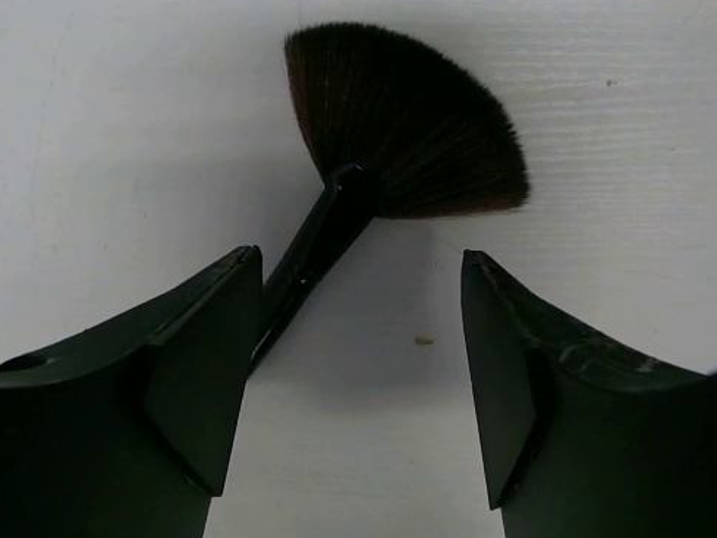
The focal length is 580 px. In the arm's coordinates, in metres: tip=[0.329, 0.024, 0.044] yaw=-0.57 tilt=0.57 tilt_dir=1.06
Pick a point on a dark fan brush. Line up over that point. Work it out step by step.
Dark fan brush: at (408, 137)
Going straight down, the gripper lands at: (365, 225)
Gap right in the picture: about 0.012 m
Gap up in the picture: about 0.027 m
Picture right, in the arm's axes = (cos(yaw), sin(yaw)) = (cos(-0.57), sin(-0.57)) = (0.842, -0.540)
Picture up, in the arm's axes = (-sin(yaw), cos(yaw)) = (0.540, 0.842)
Move = gap right * picture right + gap up * picture up = 0.012 * (0.842, -0.540) + 0.027 * (0.540, 0.842) = (0.025, 0.016) m
Target = tip + move = (0.329, 0.024) + (0.025, 0.016) = (0.354, 0.040) m
Length of the move = sqrt(0.025^2 + 0.016^2) = 0.030 m
Lined up before moving (within 0.02 m)? 0.030 >= 0.02, so no
